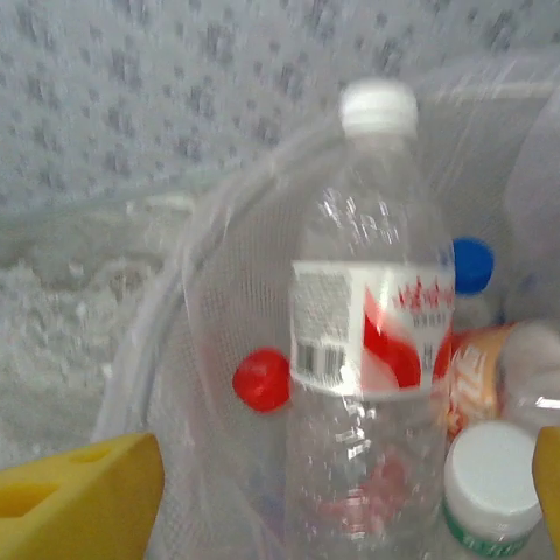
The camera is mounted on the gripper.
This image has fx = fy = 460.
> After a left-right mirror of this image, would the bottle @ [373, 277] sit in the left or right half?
left
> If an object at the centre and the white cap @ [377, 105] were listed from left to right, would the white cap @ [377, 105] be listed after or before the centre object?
after
